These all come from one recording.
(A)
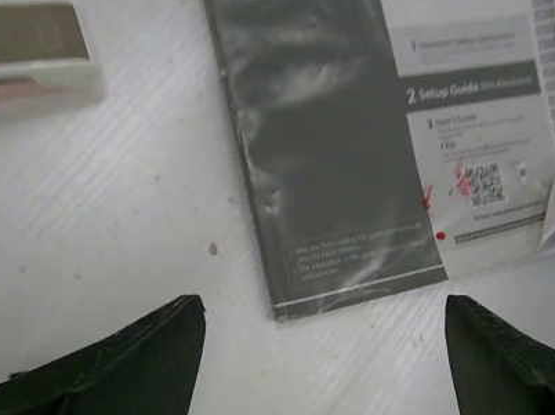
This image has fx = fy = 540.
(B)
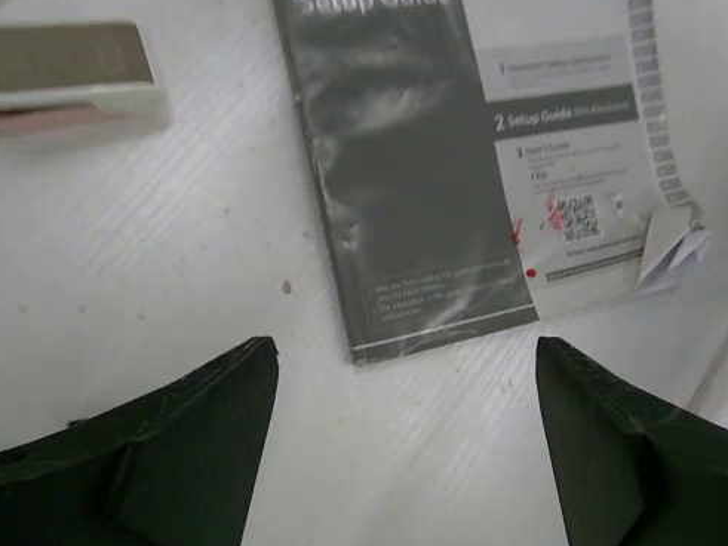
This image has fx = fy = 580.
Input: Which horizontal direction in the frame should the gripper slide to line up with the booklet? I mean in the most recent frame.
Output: right
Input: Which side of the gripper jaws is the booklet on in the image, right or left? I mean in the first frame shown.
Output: right
